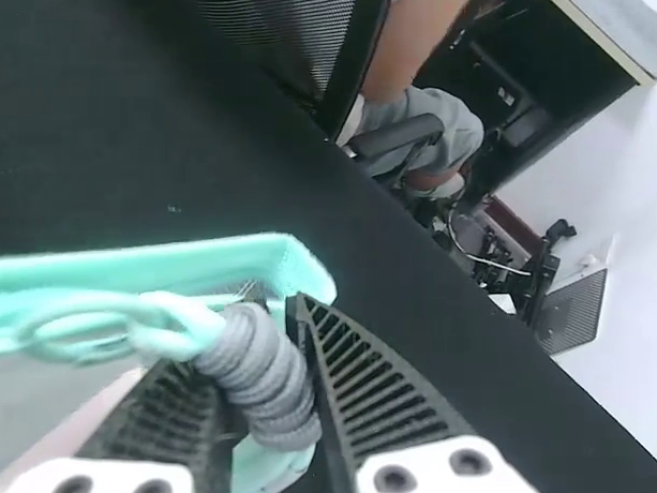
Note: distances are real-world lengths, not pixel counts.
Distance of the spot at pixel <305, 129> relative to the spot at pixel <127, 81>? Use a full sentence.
The segment joining the spot at pixel <127, 81> and the spot at pixel <305, 129> has a length of 15.2 centimetres.

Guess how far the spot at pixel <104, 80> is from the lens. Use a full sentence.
The z-distance from the camera to the spot at pixel <104, 80> is 37.6 centimetres.

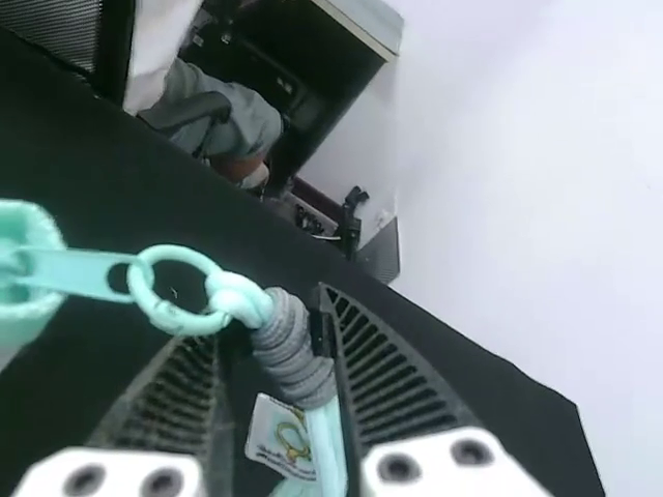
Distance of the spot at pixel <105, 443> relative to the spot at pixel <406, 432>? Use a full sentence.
The segment joining the spot at pixel <406, 432> and the spot at pixel <105, 443> has a length of 5.3 centimetres.

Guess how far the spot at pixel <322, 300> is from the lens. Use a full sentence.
The z-distance from the camera to the spot at pixel <322, 300> is 12.3 centimetres.

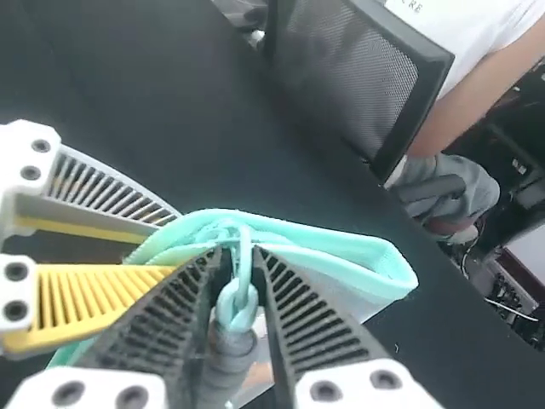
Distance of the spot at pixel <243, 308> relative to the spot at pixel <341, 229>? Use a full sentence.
The segment joining the spot at pixel <341, 229> and the spot at pixel <243, 308> has a length of 32.9 centimetres.

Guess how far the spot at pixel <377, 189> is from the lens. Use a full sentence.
The z-distance from the camera to the spot at pixel <377, 189> is 49.3 centimetres.

